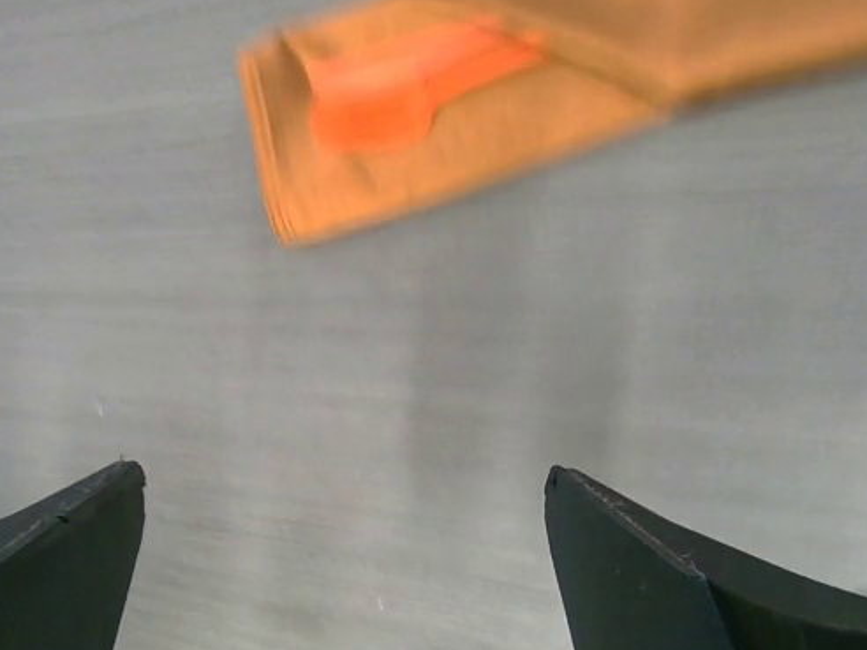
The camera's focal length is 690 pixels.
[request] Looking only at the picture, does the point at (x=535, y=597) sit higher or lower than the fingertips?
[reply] Lower.
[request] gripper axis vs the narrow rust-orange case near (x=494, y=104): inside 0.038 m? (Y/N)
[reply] N.
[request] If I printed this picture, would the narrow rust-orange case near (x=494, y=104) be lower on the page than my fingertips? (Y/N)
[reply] N.
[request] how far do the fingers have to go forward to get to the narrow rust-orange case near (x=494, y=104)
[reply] 6.7 in.
